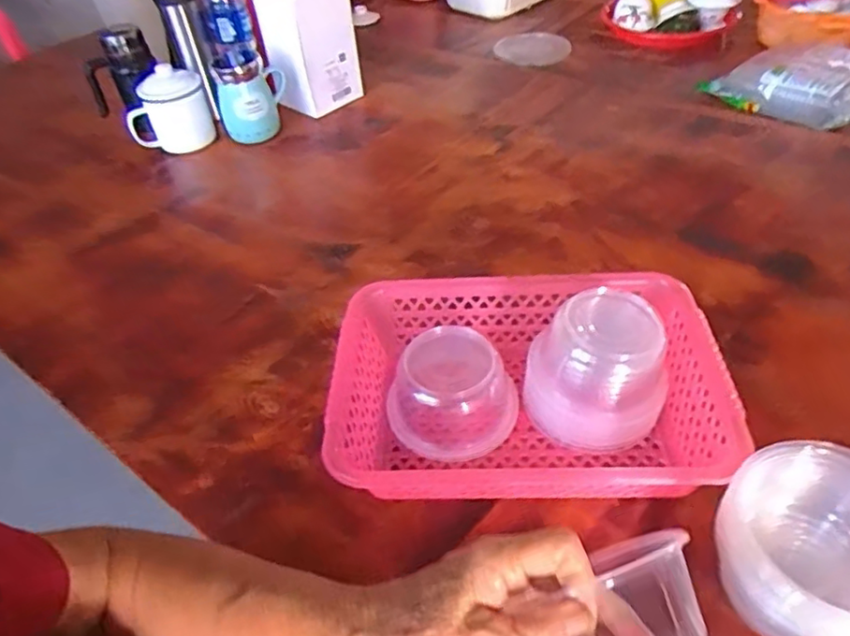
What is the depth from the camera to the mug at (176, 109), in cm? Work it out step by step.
Opposite edges: (125, 119), (213, 119)
Physical span across the line of sight: about 14.3 cm
Span in pixels = 213 - 125 = 88 px
Focal length: about 610 px
Distance from the camera = focal length * physical span / span in pixels = 610 * 14.3 / 88 = 99.1 cm
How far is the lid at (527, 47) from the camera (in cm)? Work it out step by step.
Opposite edges: (493, 49), (571, 49)
Physical span across the line of sight: about 15.9 cm
Span in pixels = 571 - 493 = 78 px
Distance from the camera = focal length * physical span / span in pixels = 610 * 15.9 / 78 = 124.3 cm
